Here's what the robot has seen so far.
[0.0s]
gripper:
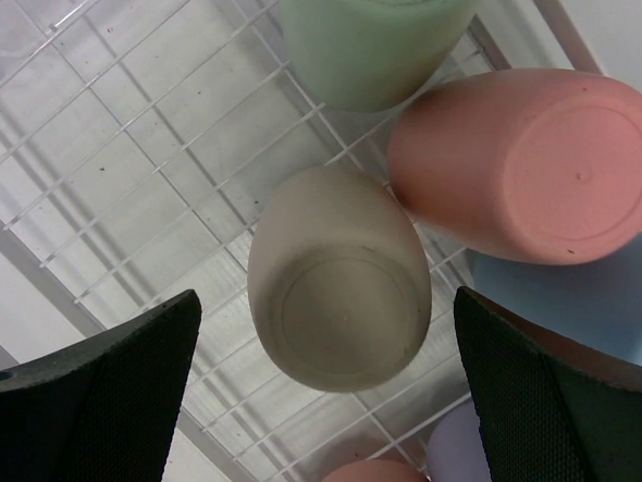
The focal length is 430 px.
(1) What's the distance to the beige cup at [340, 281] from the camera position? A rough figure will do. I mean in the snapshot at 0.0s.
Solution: roughly 122 millimetres
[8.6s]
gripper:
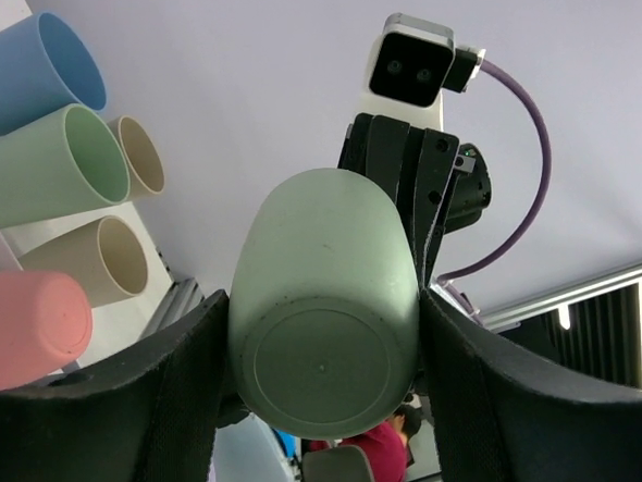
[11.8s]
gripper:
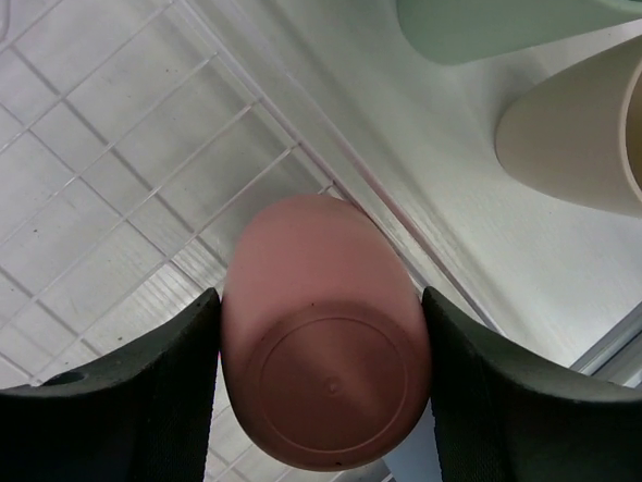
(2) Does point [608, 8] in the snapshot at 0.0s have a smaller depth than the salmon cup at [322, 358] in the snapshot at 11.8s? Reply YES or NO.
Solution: NO
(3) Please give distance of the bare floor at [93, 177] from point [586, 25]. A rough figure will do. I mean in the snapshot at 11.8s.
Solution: roughly 223 millimetres
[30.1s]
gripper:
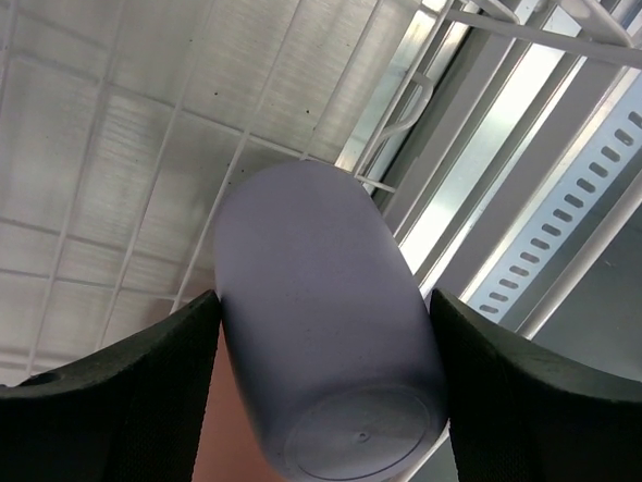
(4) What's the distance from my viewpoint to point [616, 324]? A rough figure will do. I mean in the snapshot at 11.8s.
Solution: roughly 288 millimetres
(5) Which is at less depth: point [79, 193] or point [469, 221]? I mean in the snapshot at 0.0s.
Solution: point [469, 221]
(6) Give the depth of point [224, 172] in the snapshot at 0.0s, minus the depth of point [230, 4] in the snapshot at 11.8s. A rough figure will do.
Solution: 39 millimetres
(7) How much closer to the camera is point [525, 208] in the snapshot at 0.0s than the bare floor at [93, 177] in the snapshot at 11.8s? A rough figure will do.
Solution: 104 millimetres
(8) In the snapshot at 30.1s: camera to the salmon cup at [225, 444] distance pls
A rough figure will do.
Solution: roughly 157 millimetres
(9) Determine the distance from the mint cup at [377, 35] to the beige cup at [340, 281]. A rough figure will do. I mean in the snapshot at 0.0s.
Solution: roughly 69 millimetres
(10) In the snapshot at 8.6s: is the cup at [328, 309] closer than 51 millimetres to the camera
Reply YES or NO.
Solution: NO
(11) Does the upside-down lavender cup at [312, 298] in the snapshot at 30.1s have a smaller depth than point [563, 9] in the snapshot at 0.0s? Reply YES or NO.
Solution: YES
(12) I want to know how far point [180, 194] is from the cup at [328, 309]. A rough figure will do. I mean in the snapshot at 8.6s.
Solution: roughly 710 millimetres
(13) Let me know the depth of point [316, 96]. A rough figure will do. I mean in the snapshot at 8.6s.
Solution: roughly 716 millimetres
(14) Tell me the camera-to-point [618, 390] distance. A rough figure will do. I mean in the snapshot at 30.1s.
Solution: roughly 60 millimetres
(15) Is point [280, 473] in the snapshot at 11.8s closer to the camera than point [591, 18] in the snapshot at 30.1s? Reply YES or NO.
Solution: NO
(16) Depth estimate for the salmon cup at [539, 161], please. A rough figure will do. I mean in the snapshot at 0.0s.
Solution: roughly 115 millimetres
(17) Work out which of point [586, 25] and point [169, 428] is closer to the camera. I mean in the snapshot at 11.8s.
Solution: point [169, 428]
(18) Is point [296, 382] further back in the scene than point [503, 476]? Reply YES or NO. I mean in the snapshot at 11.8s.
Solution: YES
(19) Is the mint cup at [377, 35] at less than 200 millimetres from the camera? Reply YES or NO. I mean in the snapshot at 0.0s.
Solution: YES
